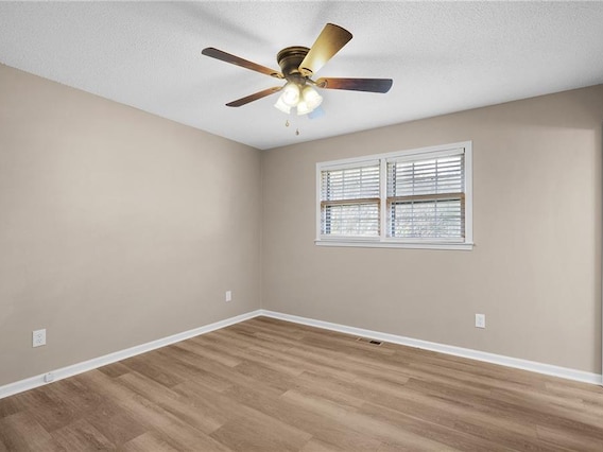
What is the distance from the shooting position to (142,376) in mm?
2688

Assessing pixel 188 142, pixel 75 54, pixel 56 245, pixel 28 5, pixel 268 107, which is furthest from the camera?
pixel 188 142

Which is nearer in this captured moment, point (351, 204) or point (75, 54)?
point (75, 54)

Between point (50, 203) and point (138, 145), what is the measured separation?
959mm

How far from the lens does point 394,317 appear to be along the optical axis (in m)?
3.50

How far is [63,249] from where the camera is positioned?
265cm

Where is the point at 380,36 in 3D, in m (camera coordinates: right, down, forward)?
(0.49, -1.18, 1.96)

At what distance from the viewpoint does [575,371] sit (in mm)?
2601

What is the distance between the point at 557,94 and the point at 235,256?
3.79 meters

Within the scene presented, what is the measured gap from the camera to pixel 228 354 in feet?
10.3

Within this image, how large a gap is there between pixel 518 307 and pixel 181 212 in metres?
3.52

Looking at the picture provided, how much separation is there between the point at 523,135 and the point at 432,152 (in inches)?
31.2

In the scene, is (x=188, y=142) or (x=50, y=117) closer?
(x=50, y=117)

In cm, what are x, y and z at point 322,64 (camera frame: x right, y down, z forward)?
(12, -93, 181)

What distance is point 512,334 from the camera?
2863 mm

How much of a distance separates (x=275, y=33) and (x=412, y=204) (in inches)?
90.5

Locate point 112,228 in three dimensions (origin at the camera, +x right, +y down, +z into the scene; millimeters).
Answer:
(-1776, 24, 2980)

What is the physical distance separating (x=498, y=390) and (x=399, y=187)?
211 centimetres

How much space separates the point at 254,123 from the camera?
355cm

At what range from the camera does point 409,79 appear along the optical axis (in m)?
2.49

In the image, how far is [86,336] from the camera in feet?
9.15

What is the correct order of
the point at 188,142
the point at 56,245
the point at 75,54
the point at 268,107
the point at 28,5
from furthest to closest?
the point at 188,142, the point at 268,107, the point at 56,245, the point at 75,54, the point at 28,5

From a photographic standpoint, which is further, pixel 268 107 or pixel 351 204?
pixel 351 204
